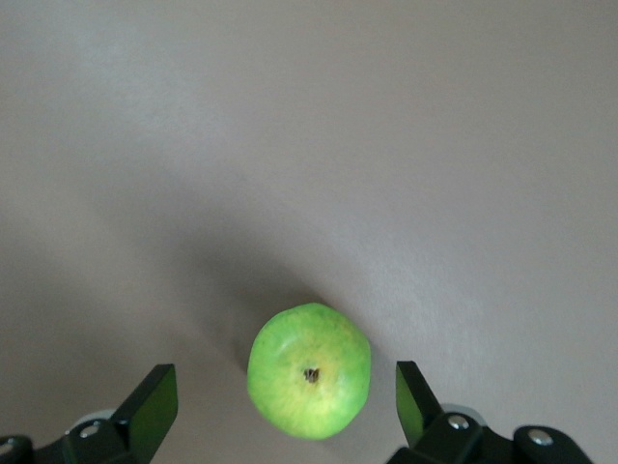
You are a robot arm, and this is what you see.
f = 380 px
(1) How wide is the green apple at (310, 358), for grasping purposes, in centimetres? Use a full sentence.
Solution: The real width of the green apple at (310, 358) is roughly 7 cm.
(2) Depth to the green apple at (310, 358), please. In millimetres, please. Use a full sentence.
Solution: The z-distance from the camera to the green apple at (310, 358) is 203 mm.
